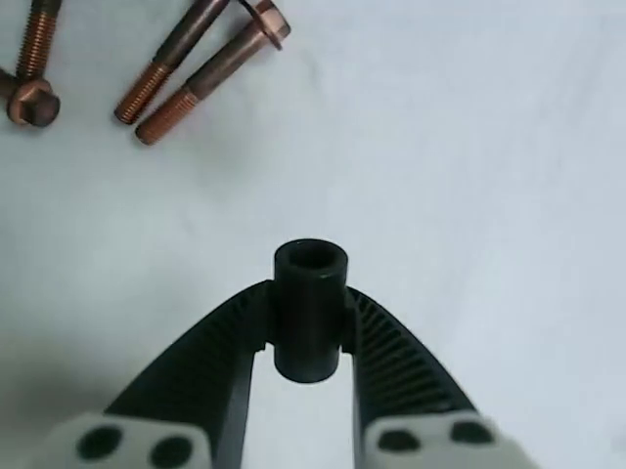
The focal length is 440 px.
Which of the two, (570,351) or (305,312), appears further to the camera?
(570,351)

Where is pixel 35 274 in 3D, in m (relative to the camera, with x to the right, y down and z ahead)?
(-0.127, 0.017, 0.196)

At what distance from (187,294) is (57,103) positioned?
9.4 cm

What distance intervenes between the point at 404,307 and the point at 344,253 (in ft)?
0.29

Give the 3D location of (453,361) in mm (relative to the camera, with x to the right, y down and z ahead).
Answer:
(63, 61, 212)

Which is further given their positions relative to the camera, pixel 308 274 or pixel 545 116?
pixel 545 116

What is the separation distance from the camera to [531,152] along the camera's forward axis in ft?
0.62

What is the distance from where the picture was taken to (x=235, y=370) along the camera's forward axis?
96mm

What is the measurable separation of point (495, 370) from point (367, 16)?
0.17 m

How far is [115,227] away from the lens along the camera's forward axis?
193mm

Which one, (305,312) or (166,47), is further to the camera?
(166,47)

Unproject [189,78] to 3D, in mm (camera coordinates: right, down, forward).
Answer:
(-52, -62, 174)

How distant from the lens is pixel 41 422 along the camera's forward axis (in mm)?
213

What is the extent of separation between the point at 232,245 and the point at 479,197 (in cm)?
11.1

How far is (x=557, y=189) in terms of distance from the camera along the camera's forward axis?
0.19 meters

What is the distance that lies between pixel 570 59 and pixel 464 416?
0.17 meters

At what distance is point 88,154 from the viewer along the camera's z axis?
18.5cm

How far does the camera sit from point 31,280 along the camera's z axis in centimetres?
19.7

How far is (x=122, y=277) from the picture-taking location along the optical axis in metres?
0.20

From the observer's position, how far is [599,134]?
190mm

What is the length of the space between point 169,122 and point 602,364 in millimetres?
228
